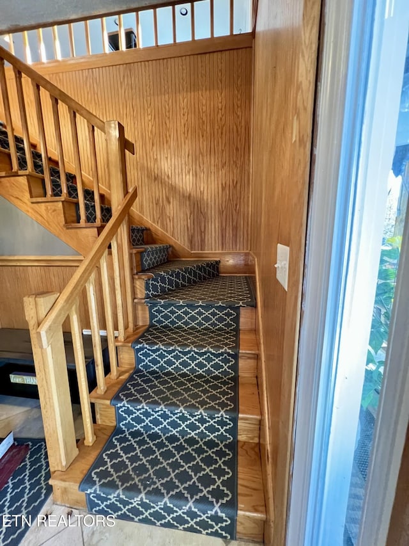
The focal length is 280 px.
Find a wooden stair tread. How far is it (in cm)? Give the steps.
Pixel: (245, 482)
Edges: (54, 472), (262, 493)
Size in pixels = √((262 - 54)² + (493 - 472)²) = 209 px
Actual size ≈ 87.9 cm
Depth = focal length · actual size / size in pixels = 280 · 87.9 / 209 = 117.8 cm
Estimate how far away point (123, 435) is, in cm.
135.5
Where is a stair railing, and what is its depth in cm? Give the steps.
Pixel: (52, 337)
Edges: (52, 470), (111, 127)
Size in pixels = √((111 - 52)² + (470 - 127)²) = 348 px
Actual size ≈ 149.7 cm
Depth = focal length · actual size / size in pixels = 280 · 149.7 / 348 = 120.4 cm
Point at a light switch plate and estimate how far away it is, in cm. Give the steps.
Pixel: (282, 264)
Edges: (282, 244), (285, 289)
Size in pixels = √((285 - 282)² + (289 - 244)²) = 45 px
Actual size ≈ 13.3 cm
Depth = focal length · actual size / size in pixels = 280 · 13.3 / 45 = 82.8 cm
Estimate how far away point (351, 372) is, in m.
0.596
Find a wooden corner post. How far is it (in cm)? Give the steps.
Pixel: (124, 230)
Edges: (114, 121), (122, 340)
Size in pixels = √((122 - 114)² + (340 - 121)²) = 219 px
Actual size ≈ 127.0 cm
Depth = focal length · actual size / size in pixels = 280 · 127.0 / 219 = 162.4 cm
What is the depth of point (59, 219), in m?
1.755
